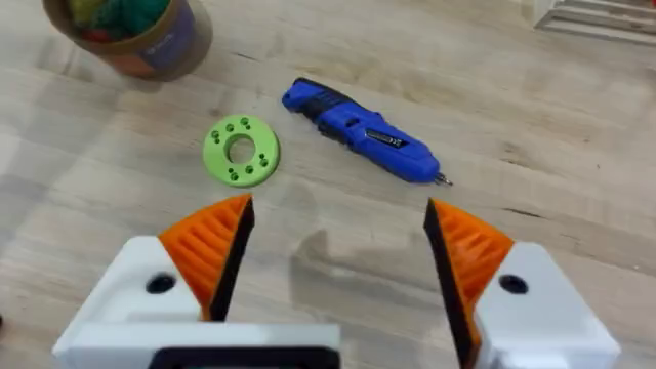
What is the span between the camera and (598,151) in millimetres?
407

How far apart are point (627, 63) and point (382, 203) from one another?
1.079ft

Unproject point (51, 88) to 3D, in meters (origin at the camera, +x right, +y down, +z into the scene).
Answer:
(-0.314, -0.101, 0.418)

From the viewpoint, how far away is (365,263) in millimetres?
382

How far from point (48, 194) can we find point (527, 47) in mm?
551

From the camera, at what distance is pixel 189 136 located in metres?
0.407

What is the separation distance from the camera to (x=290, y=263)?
381 mm

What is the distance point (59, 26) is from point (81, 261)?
0.230 meters

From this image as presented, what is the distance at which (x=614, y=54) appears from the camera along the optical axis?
43.1 centimetres

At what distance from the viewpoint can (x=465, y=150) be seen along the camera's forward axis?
406 millimetres

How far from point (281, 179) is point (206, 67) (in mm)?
157

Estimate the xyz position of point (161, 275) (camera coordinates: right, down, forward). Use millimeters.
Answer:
(-59, 33, 130)

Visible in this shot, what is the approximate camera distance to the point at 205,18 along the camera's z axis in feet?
1.427

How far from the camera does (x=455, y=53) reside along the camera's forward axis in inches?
16.83

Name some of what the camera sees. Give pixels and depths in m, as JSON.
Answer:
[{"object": "table", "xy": [574, 154], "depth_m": 0.406}, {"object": "screwdriver", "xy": [365, 130], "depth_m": 0.369}]
